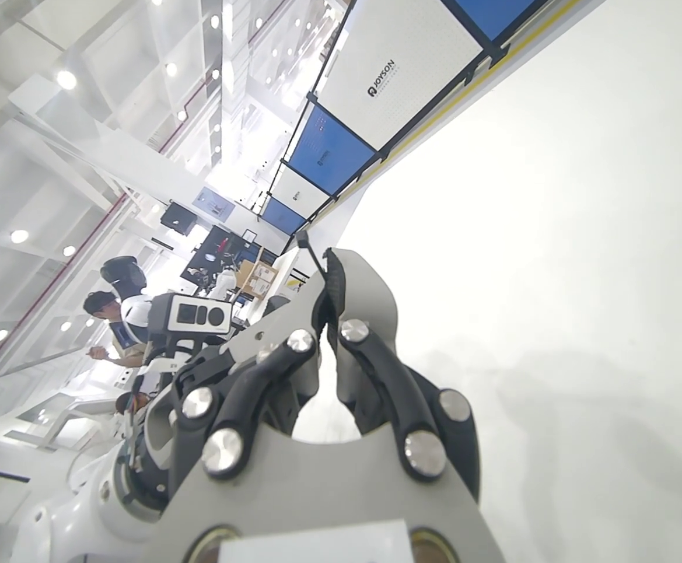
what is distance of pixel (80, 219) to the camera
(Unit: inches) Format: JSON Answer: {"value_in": 203.5}
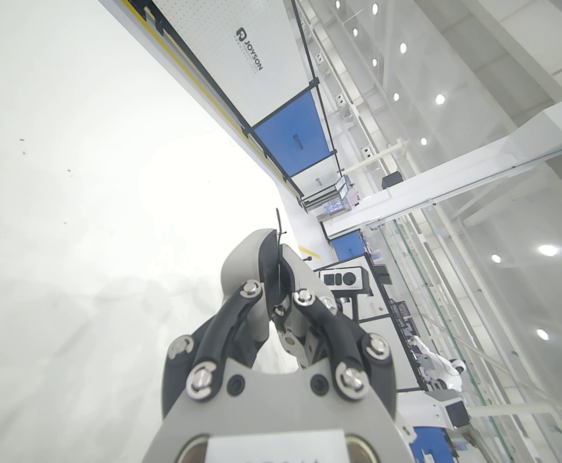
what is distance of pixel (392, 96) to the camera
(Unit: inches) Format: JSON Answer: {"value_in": 193.3}
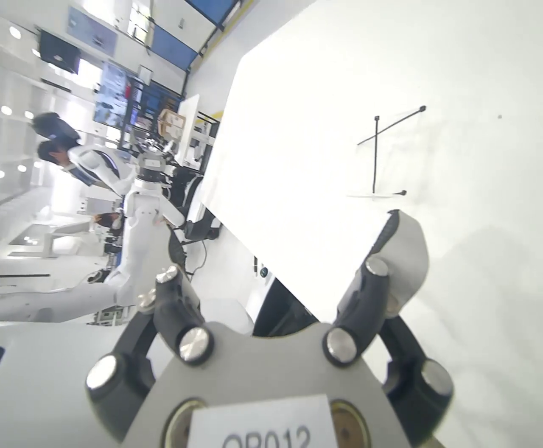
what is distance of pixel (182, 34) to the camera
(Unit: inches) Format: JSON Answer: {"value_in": 140.8}
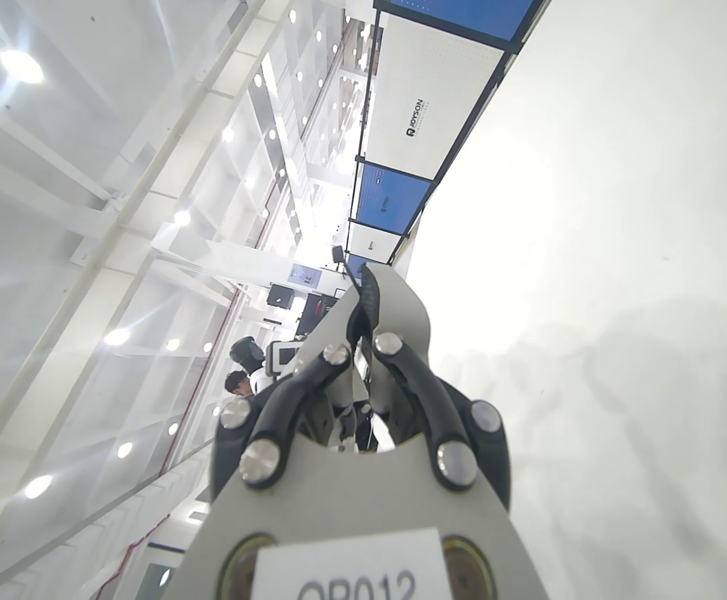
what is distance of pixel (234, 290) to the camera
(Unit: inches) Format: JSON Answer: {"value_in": 264.8}
